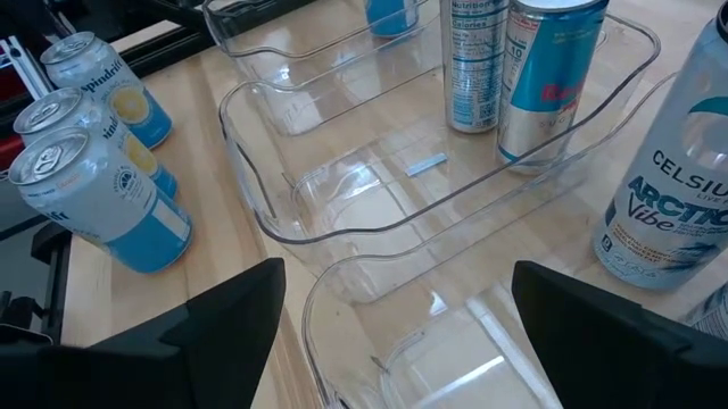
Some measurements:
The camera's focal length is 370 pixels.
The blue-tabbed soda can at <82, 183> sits 245 millimetres from the gripper's fingertips.
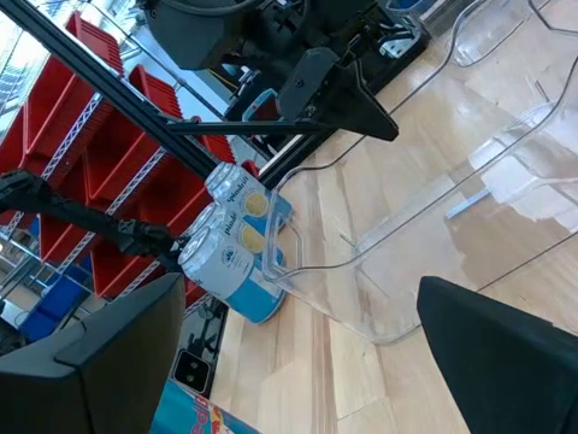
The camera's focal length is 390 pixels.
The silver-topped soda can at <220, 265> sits 325 millimetres from the gripper's fingertips.
